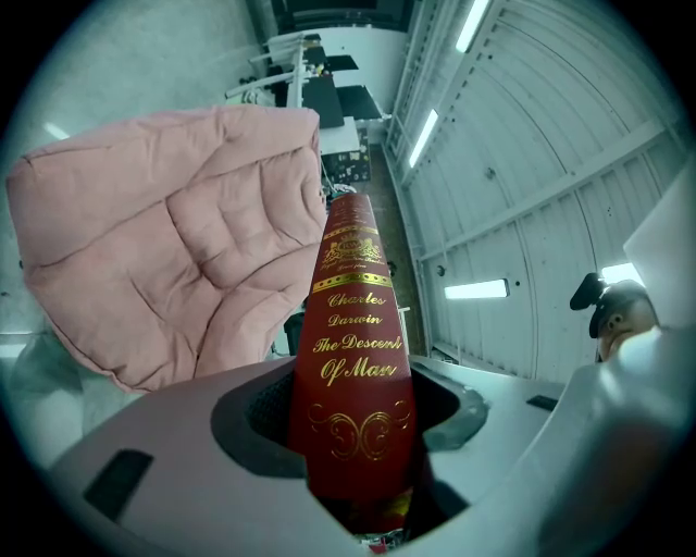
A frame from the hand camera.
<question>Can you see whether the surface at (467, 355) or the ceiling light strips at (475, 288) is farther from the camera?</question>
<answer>That would be the surface at (467, 355).</answer>
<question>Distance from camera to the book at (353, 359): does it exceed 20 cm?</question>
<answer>no</answer>
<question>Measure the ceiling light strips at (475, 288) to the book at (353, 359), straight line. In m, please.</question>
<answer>~2.22 m</answer>
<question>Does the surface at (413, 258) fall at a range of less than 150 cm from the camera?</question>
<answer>no</answer>
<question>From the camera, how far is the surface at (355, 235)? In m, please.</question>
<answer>The camera is 0.13 m from the surface at (355, 235).</answer>
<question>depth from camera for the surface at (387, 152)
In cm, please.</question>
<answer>About 381 cm.</answer>
